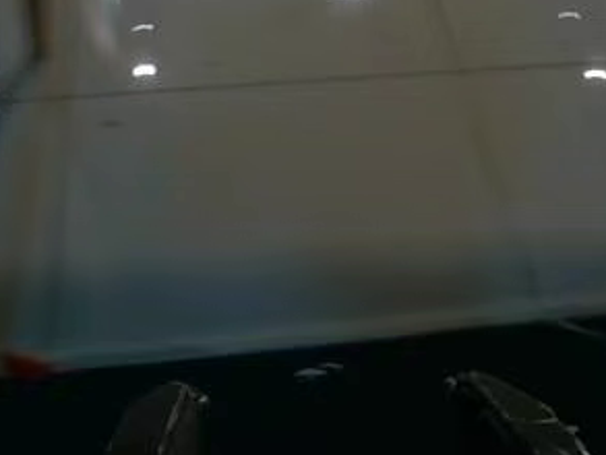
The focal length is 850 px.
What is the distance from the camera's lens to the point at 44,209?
1.085 m

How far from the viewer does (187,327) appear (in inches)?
38.01

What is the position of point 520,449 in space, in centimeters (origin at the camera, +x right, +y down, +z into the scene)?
(2.2, 2.3, 8.5)

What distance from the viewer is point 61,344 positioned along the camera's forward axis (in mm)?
948

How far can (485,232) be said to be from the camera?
106.8 cm

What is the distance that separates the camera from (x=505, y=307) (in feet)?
3.248

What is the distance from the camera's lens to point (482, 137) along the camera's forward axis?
46.53 inches

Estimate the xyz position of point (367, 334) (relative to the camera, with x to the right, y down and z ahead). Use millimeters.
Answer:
(73, 121, 961)

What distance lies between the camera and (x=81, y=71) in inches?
49.79

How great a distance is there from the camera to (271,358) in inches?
36.90

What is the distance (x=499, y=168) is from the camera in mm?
1145
